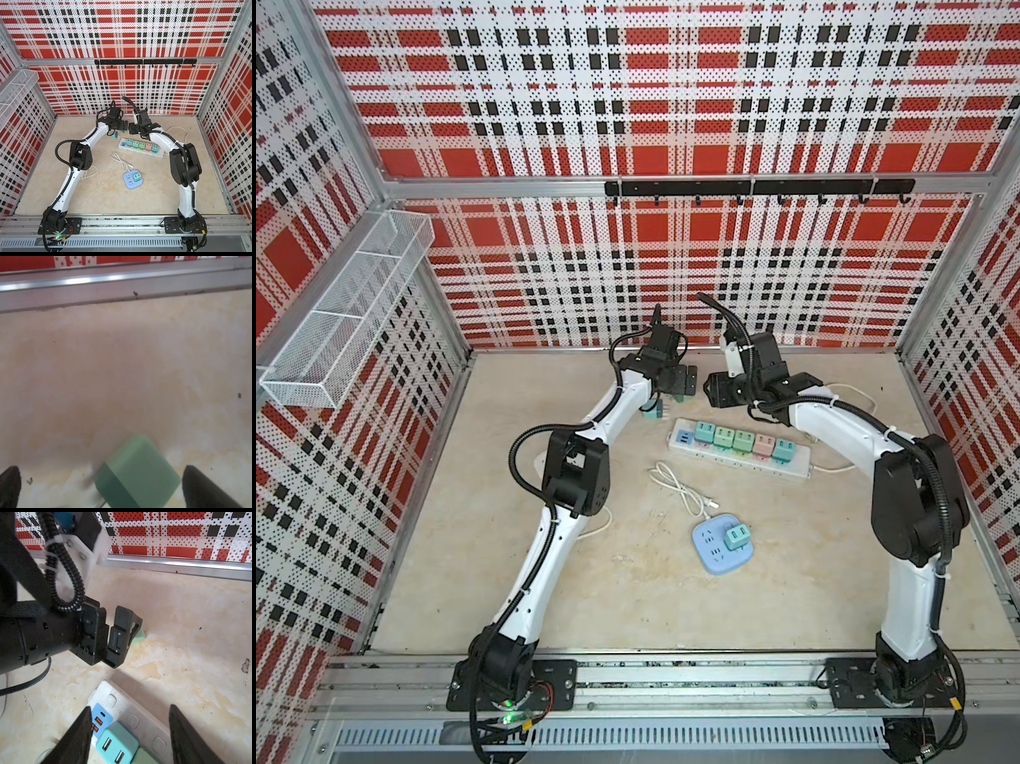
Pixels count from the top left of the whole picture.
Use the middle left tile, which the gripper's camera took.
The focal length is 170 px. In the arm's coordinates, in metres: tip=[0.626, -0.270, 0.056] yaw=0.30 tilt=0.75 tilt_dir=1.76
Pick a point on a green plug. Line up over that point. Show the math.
Green plug: pixel (138, 481)
Where the gripper would land: (95, 465)
Error right in the picture ≈ 0.025 m
Error up in the picture ≈ -0.006 m
Picture right, in the arm's axes = (cos(yaw), sin(yaw)) = (cos(0.30), sin(0.30)) = (0.955, 0.296)
Picture up, in the arm's axes = (-sin(yaw), cos(yaw)) = (-0.296, 0.955)
Move = error right * picture right + error up * picture up = 0.025 * (0.955, 0.296) + (-0.006) * (-0.296, 0.955) = (0.026, 0.002) m
Goal = tip + move = (0.626, -0.270) + (0.026, 0.002) = (0.652, -0.268) m
Distance to move = sqrt(0.026^2 + 0.002^2) = 0.026 m
Lined up already (within 0.02 m)? 0.026 >= 0.02, so no
